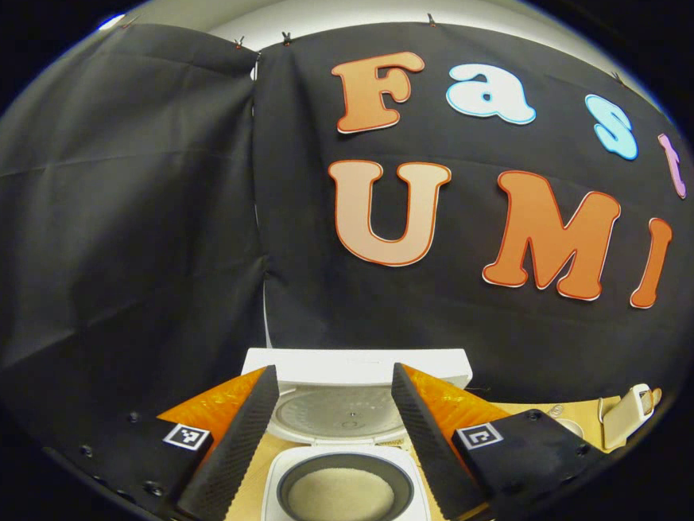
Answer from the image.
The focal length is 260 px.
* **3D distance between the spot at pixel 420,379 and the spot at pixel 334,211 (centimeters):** 73.9
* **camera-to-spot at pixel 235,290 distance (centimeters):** 81.7
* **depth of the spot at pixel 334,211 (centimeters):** 81.3
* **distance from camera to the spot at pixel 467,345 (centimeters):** 63.5
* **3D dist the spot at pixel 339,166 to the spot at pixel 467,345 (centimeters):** 71.7
